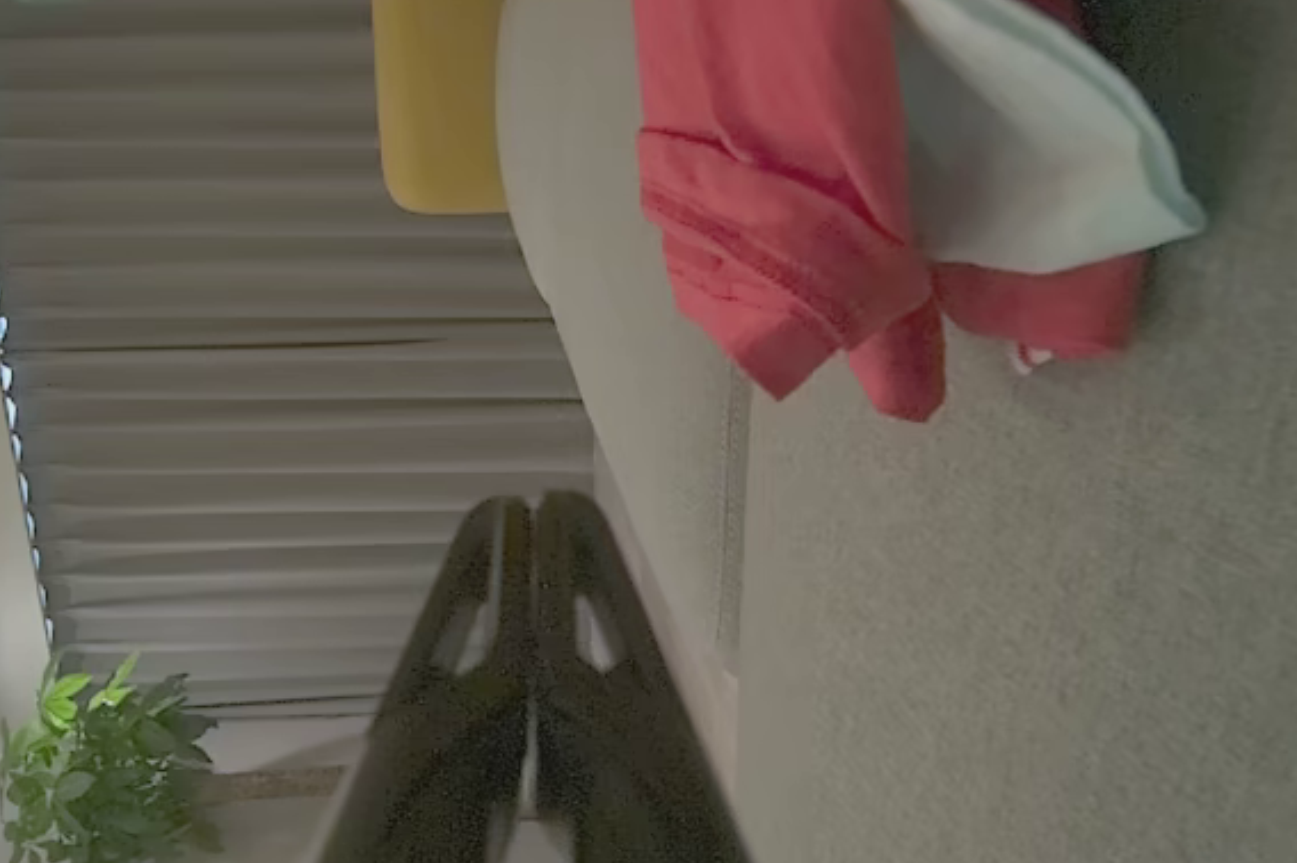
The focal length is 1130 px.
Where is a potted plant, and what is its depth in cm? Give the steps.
Position in the image: (110, 768)
Edge pixels: (3, 804), (197, 797)
Span in the image = √((197 - 3)² + (804 - 797)²) = 194 px
Physical span ≈ 59.9 cm
Distance from the camera = focal length × physical span / span in the image = 1130 × 59.9 / 194 = 348.9 cm
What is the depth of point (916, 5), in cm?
15.9
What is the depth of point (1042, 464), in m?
0.21
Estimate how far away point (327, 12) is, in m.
3.64
